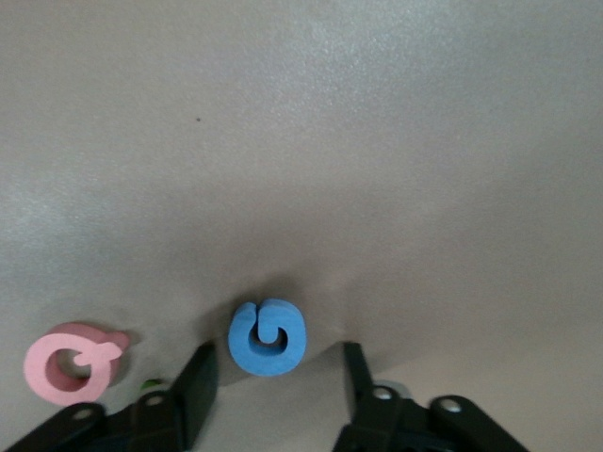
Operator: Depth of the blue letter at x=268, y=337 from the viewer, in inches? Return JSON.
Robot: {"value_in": 5.7}
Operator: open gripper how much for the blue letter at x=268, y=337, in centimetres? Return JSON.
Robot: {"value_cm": 3.1}
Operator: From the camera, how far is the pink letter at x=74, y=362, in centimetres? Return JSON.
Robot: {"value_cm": 14.8}
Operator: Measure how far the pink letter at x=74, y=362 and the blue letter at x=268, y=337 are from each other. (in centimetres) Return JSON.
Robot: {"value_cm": 8.1}
